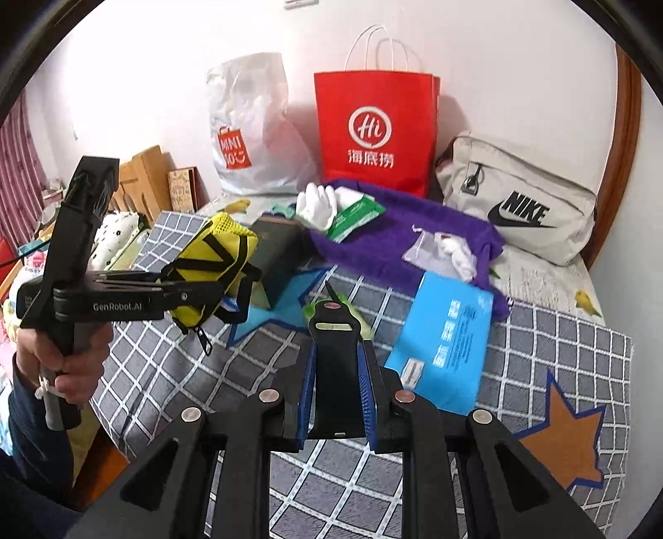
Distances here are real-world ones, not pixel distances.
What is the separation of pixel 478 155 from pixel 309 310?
0.405 metres

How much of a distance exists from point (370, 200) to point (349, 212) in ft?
0.140

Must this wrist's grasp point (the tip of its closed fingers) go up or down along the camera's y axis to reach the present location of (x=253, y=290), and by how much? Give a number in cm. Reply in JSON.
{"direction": "up", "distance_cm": 2.7}

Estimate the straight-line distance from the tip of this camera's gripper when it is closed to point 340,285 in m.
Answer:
0.217

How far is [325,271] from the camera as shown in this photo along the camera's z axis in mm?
364

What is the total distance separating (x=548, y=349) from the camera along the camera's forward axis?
9.47 inches

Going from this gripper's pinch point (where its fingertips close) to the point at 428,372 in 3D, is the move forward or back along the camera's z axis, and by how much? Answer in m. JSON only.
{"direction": "forward", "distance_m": 0.063}

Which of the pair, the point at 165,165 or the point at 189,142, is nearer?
the point at 189,142

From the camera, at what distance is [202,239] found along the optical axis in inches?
8.42

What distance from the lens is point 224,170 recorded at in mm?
521

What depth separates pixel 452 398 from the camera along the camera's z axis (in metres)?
0.174

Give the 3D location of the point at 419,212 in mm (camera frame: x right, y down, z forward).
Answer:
(156, -132, 454)

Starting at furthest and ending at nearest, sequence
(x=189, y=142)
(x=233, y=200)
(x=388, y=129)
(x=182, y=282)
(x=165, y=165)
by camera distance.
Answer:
(x=165, y=165), (x=189, y=142), (x=233, y=200), (x=388, y=129), (x=182, y=282)

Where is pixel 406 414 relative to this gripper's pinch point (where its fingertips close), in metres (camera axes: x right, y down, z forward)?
(0.021, 0.005, -0.060)

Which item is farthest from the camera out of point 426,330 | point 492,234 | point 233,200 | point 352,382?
point 233,200

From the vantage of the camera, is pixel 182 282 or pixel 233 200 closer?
pixel 182 282

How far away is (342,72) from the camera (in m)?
0.356

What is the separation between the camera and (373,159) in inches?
18.08

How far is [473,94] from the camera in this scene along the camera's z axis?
379 millimetres

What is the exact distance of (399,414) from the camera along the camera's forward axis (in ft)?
0.235

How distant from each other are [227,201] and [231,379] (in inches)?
17.95

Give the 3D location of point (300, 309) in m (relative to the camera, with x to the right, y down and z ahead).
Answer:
(-0.046, 0.035, 0.321)

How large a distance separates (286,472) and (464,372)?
183 millimetres

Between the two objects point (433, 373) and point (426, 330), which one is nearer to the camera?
point (433, 373)

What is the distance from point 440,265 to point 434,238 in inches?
2.28

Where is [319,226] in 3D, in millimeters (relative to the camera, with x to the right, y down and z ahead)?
(-27, -89, 401)

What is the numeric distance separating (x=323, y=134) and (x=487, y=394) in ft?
1.735
